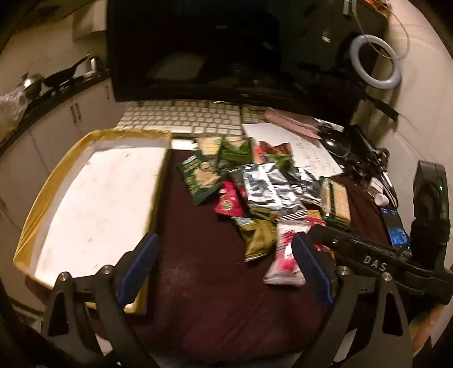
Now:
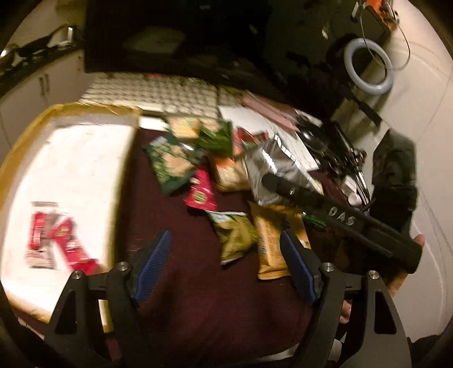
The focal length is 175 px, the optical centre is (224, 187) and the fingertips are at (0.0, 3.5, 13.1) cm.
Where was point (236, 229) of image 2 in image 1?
[258, 229]
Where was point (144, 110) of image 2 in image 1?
[174, 133]
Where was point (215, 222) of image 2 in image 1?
[240, 226]
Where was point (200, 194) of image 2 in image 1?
[227, 202]
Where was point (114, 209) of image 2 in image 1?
[150, 218]
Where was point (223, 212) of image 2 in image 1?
[247, 216]
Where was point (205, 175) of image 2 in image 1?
[231, 186]
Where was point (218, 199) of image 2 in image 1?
[243, 205]
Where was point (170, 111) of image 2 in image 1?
[198, 132]
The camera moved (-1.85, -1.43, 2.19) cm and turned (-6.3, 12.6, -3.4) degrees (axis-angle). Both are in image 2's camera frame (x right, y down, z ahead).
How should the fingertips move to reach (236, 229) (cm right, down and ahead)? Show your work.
Match in image 1: (258, 229)
Lens distortion: too large to triangulate
Depth by eye ≈ 17.5 cm
Right of the camera = (x − centre x) × depth ÷ focal length = (236 − 224) × 17.5 ÷ 175 = 1.2 cm
Down from the camera = (y − centre y) × depth ÷ focal length = (229 − 187) × 17.5 ÷ 175 = 4.2 cm
From the fingertips = (right, down, depth) − fingertips = (1.2, 4.2, 17.5) − (0.0, 3.5, 13.1) = (1.2, 0.7, 4.4) cm
Between the fingers? no
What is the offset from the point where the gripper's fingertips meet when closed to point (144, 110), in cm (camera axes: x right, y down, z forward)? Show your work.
Match in image 1: (174, 133)
Lens distortion: too large to triangulate
Depth by eye ≈ 25.6 cm
Right of the camera ≈ -13.8 cm
Down from the camera ≈ -13.1 cm
From the fingertips = (right, down, depth) − fingertips = (-13.8, -13.1, 25.6) − (0.0, 3.5, 13.1) = (-13.8, -16.6, 12.5) cm
Between the fingers? no
